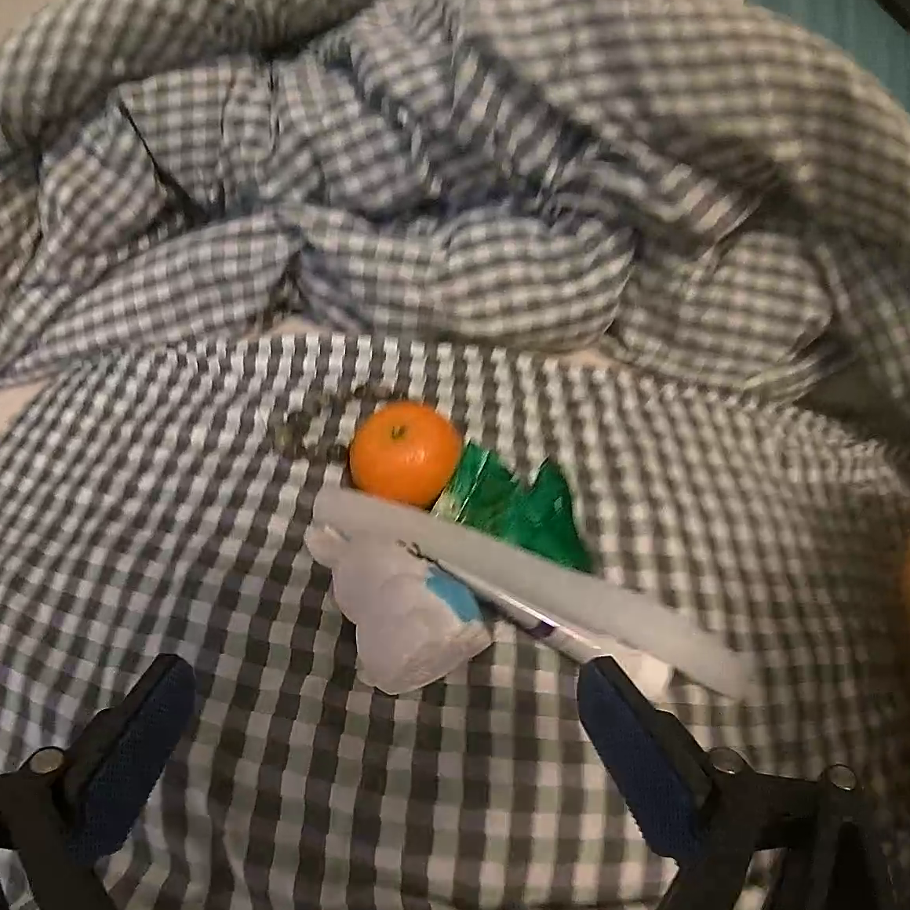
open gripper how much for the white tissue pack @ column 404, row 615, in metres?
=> approximately 0.04m
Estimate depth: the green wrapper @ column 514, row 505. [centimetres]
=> approximately 21cm
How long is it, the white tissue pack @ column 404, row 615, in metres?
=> approximately 0.06m
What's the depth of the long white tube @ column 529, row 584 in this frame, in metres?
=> approximately 0.19m
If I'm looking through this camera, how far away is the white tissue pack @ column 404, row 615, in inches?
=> approximately 6in
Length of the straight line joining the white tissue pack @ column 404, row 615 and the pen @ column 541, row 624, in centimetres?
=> approximately 6cm
